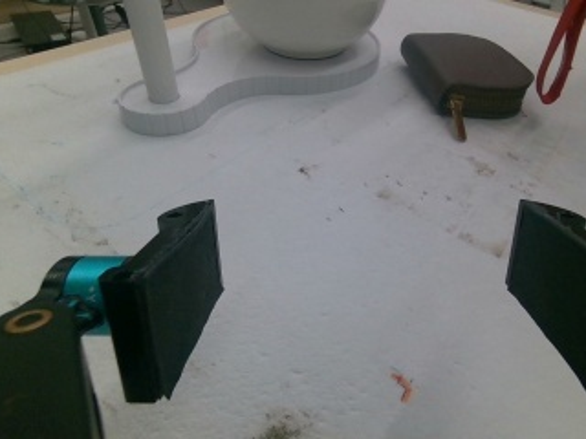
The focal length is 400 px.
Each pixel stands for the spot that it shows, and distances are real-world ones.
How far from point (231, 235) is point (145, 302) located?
0.447 ft

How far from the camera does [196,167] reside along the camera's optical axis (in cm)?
24.6

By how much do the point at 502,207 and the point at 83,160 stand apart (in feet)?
0.823

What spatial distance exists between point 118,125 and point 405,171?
19.4cm

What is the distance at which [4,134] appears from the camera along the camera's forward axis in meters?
0.267

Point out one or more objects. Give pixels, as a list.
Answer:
- red strap (563,46)

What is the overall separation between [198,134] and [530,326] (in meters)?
0.224

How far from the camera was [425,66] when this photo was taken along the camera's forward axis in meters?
0.309

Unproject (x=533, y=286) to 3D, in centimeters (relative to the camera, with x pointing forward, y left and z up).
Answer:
(9.2, -5.9, -1.6)

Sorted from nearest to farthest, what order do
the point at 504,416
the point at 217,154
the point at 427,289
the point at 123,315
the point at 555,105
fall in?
the point at 123,315, the point at 504,416, the point at 427,289, the point at 217,154, the point at 555,105

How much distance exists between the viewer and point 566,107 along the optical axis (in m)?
0.318

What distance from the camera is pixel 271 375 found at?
152 millimetres

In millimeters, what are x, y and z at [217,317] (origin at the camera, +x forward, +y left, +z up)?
(171, 31, -41)

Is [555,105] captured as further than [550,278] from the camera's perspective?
Yes

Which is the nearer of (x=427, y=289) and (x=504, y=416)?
(x=504, y=416)

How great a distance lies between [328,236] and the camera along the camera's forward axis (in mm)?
205

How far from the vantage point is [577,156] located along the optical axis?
0.865 ft

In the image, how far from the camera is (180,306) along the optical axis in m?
0.082
